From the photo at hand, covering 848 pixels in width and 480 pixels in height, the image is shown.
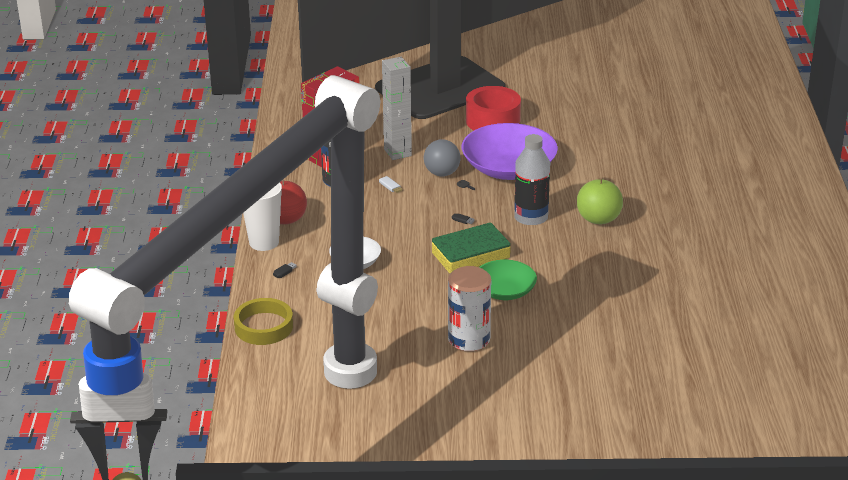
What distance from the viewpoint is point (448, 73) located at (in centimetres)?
322.9

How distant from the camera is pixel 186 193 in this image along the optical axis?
13.422 ft

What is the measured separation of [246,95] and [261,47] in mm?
282

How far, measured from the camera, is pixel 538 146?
9.188ft

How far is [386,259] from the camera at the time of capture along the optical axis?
2787 millimetres

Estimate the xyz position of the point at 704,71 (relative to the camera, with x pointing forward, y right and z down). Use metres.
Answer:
(3.328, 0.563, -0.338)

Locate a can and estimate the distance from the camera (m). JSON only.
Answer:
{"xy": [469, 308], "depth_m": 2.525}

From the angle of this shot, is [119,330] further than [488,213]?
No

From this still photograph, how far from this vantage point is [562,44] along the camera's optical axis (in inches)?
135.05

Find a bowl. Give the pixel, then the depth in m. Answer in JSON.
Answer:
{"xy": [502, 148], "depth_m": 3.068}

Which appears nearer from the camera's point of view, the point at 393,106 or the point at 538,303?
the point at 538,303

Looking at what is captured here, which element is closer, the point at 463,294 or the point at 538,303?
the point at 463,294

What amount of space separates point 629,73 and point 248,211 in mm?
944

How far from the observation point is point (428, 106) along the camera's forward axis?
3.198 m

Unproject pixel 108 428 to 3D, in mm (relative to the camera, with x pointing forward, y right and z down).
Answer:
(3356, -639, 382)

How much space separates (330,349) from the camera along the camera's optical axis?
252.7 centimetres

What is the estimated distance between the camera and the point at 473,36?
3.463m

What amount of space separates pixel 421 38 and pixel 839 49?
41.41 inches

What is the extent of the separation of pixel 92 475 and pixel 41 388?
30.9 centimetres
